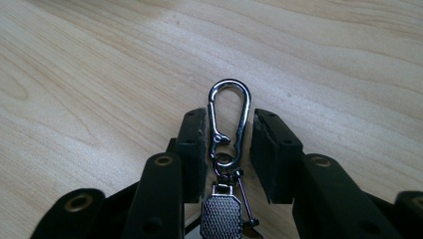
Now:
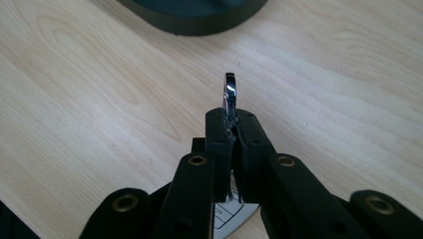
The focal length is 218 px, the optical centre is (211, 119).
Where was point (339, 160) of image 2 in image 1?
[345, 143]
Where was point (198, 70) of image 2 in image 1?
[118, 38]
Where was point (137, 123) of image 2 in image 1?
[29, 129]
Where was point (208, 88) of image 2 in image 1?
[135, 62]
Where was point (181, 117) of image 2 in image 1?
[97, 109]
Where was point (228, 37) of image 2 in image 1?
out of view
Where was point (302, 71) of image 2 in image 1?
[270, 22]
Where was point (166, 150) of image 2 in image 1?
[77, 165]
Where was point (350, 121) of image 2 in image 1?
[350, 84]
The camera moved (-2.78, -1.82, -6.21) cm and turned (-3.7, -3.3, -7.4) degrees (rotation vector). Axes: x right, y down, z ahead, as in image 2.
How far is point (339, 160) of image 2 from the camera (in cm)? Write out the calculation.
In image 1: (345, 143)
Lens distortion: small
With the camera's turn undone = (345, 143) rotated by (3.7, 3.3, 7.4) degrees = (358, 148)
Shift in x = 358 - 339 = 19 px
Pixels from centre = 358 - 211 = 147 px
Depth = (focal length * move right - pixels from centre * move ahead) / shift = (218 * (-2.78) - 147 * (-6.21)) / 19 = (-606.04 - (-912.87)) / 19 = 306.83 / 19 = 16.1 cm
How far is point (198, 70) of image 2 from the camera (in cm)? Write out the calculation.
In image 1: (118, 38)
Lens distortion: small
With the camera's turn undone = (118, 38) rotated by (3.7, 3.3, 7.4) degrees = (142, 13)
Shift in y = 13 - 70 = -57 px
Pixels from centre = 13 - 119 = -106 px
Depth = (focal length * move down - pixels from centre * move ahead) / shift = (218 * (-1.82) - (-106) * (-6.21)) / (-57) = (-396.76 - 658.26) / (-57) = -1055.02 / (-57) = 18.5 cm
